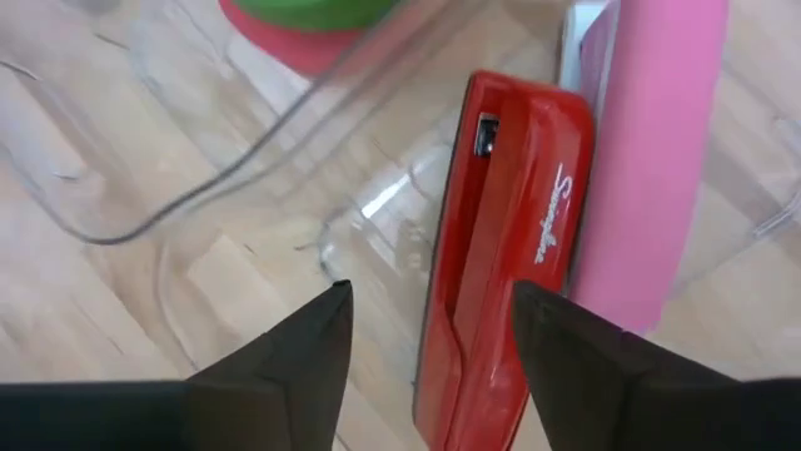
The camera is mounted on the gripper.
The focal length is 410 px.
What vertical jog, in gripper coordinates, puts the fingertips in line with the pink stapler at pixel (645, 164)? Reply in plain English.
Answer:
In the gripper frame, the vertical correction needed to align with the pink stapler at pixel (645, 164) is 2.8 cm up.
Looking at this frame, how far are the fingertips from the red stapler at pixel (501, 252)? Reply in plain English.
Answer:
The distance from the fingertips to the red stapler at pixel (501, 252) is 5.4 cm.
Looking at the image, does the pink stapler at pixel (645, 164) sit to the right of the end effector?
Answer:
yep
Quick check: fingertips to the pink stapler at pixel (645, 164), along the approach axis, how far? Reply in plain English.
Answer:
The fingertips would draw even with the pink stapler at pixel (645, 164) after a forward move of 4.1 cm.
